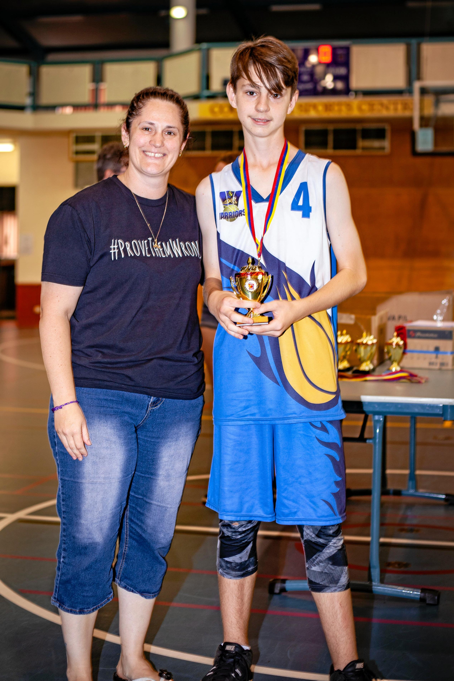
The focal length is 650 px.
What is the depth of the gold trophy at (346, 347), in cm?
339.6
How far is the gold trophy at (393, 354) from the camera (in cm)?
325.2
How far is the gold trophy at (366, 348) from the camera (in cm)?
328.9
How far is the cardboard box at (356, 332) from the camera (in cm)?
377.1
